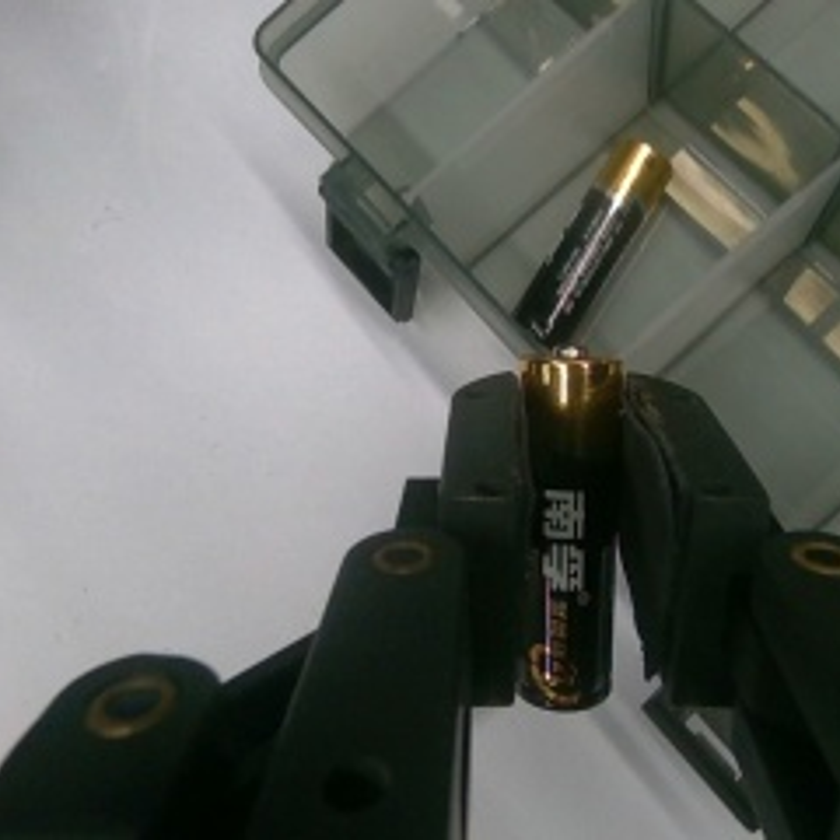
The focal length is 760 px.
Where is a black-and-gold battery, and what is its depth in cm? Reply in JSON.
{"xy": [568, 379], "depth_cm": 9.2}
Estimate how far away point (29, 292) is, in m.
0.20
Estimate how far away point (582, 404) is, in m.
0.09
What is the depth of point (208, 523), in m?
0.18
